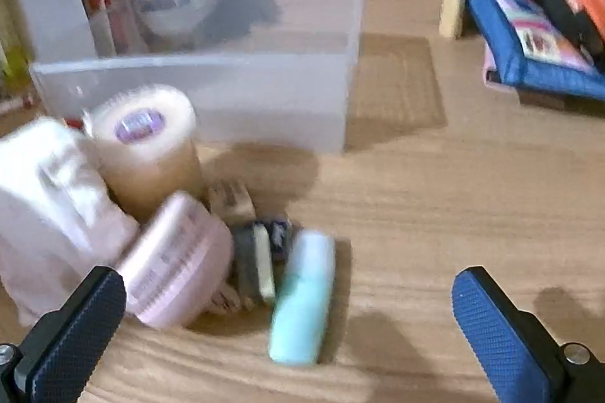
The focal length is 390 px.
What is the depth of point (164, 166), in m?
0.190
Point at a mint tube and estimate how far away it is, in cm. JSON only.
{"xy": [304, 298], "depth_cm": 17.1}
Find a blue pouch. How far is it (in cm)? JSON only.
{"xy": [541, 46], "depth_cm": 25.4}
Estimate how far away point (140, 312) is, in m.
0.149
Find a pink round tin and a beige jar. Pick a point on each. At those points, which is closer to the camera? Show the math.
Pink round tin: pixel (175, 260), depth ≈ 14.8 cm
Beige jar: pixel (147, 147), depth ≈ 19.1 cm
Compare the depths: 14.8 < 19.1
Closer: pink round tin
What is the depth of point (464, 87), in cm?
31.9
